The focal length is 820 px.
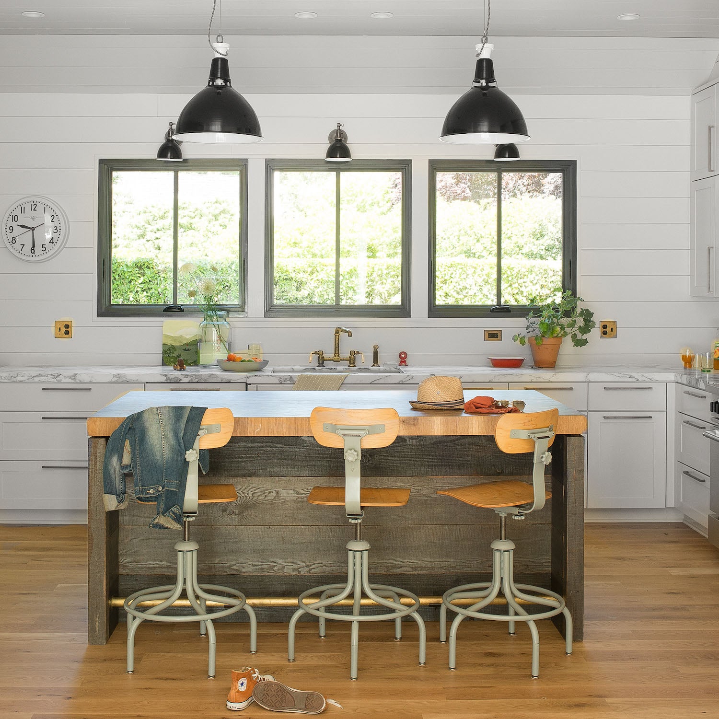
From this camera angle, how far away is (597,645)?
331 cm

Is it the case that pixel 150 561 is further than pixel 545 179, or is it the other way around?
pixel 545 179

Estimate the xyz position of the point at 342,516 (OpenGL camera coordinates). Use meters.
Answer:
(-0.07, -0.67, -3.54)

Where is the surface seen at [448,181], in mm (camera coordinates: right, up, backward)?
(630, 1255, -5805)

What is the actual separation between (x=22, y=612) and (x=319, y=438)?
66.7 inches

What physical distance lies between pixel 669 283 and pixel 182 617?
13.9 feet

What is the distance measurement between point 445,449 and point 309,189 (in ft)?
9.36

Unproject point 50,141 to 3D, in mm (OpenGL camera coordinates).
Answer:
(-2124, 1499, -5652)

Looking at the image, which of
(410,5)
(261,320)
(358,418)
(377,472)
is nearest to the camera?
(358,418)

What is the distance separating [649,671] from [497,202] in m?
3.56

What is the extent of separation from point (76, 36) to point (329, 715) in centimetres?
430

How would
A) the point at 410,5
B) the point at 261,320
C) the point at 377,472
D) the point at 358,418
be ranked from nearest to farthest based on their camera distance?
the point at 358,418 < the point at 377,472 < the point at 410,5 < the point at 261,320

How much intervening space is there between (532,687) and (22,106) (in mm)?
4918

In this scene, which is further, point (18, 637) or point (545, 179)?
point (545, 179)

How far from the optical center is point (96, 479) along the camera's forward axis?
10.6 feet

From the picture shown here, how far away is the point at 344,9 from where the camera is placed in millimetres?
4703

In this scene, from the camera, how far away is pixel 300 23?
4.90 m

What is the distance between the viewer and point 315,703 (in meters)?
2.77

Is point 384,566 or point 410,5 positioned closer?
point 384,566

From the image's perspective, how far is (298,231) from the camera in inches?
228

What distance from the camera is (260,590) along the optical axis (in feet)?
11.6

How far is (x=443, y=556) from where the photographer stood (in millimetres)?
3570

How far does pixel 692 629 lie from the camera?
3.48 metres
